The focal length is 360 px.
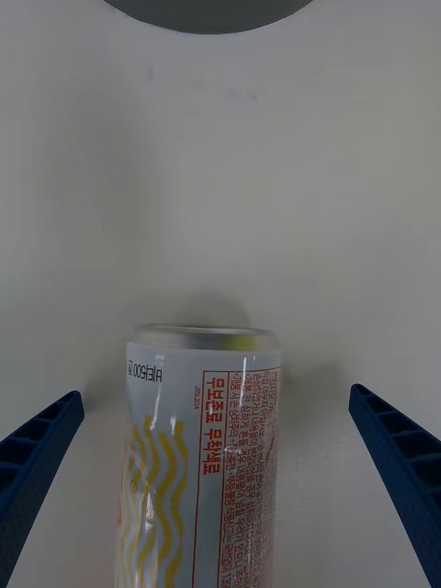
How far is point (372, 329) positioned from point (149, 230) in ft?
0.34

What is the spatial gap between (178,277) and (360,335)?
0.269 ft

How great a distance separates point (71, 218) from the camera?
5.74 inches

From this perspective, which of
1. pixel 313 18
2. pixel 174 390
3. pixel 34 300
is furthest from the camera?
pixel 313 18

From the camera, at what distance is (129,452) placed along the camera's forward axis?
0.11 m

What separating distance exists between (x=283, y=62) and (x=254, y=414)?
15.1 centimetres

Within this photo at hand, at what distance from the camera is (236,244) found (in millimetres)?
153

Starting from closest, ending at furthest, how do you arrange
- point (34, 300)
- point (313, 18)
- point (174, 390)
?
point (174, 390) → point (34, 300) → point (313, 18)

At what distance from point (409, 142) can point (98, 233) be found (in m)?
0.14

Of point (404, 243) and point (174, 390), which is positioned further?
point (404, 243)

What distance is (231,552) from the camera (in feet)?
0.32

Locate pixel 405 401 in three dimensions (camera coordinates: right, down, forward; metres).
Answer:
(0.081, 0.046, 0.156)

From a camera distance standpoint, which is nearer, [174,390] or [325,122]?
[174,390]

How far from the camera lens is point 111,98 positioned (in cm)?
15.1

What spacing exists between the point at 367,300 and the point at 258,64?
4.54 inches

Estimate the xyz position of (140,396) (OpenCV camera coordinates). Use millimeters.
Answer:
(-23, 29, 104)

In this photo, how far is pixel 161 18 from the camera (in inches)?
5.85

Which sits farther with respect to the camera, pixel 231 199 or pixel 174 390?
pixel 231 199

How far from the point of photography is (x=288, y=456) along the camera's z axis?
14.9cm

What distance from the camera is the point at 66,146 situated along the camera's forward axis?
0.15 metres

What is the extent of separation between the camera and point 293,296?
154 mm

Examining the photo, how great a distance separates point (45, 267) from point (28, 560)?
0.11 meters

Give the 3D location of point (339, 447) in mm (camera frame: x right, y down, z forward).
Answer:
(51, 64, 152)
